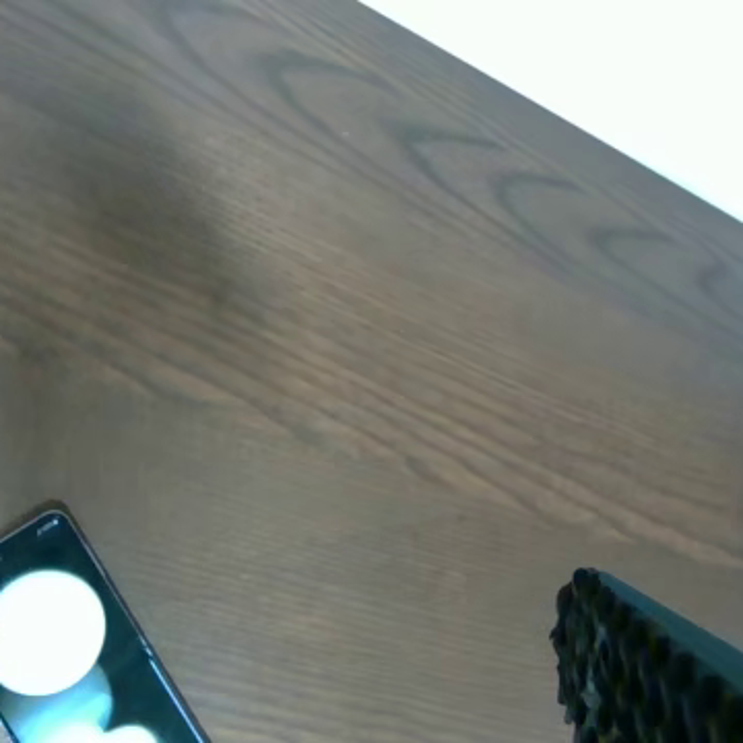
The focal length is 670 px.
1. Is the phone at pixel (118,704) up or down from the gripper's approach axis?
Down
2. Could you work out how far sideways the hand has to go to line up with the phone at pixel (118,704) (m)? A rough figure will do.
Left by 0.07 m
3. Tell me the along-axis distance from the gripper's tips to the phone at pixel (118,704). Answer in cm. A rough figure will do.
~15 cm
